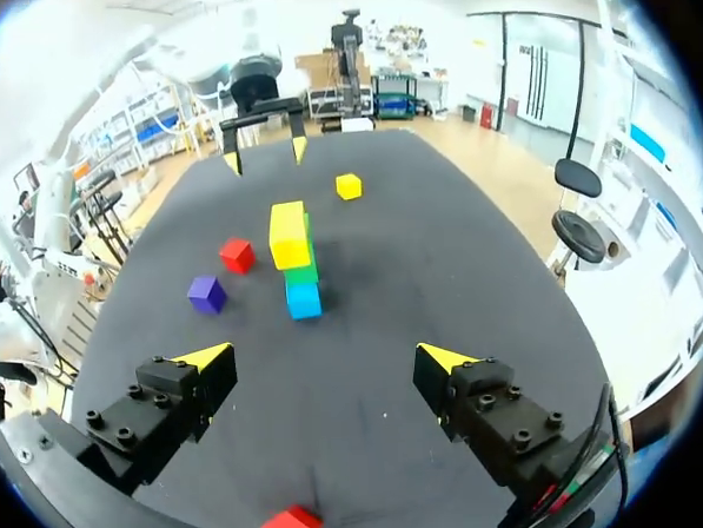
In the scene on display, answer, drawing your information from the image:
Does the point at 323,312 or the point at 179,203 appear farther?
the point at 179,203

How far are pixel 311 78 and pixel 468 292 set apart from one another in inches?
152.94

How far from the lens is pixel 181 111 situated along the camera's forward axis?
280.0 centimetres

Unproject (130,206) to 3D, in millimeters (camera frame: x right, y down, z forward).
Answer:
(-2558, -663, 1979)

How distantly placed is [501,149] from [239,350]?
12.651 feet

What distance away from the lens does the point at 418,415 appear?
0.174m

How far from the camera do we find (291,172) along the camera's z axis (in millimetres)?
479

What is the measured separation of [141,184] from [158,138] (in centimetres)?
182.6

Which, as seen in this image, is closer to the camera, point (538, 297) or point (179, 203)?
point (538, 297)

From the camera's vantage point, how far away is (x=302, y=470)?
5.56 inches

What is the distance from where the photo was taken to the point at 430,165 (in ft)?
1.594

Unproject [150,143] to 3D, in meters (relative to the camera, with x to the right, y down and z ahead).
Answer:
(-3.714, -2.272, 3.085)

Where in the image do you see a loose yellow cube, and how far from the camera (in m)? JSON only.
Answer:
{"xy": [347, 186], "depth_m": 0.380}

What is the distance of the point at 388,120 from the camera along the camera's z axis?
355.5cm

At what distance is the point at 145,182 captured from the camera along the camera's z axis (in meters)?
2.253

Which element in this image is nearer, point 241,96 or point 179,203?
point 241,96

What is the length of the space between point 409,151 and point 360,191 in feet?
0.753

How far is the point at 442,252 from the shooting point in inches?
12.02
